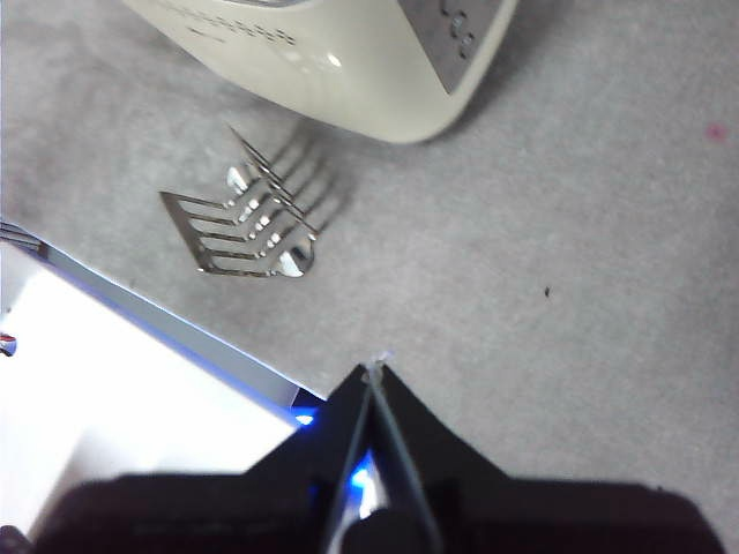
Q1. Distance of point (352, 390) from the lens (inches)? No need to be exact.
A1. 4 inches

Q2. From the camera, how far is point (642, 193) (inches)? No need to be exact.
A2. 12 inches

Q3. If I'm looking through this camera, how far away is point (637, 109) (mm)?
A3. 323 millimeters

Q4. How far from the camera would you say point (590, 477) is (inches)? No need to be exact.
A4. 12 inches

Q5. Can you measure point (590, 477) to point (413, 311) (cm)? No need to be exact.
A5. 15 centimeters

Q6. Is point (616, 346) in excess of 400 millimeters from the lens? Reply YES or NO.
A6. NO

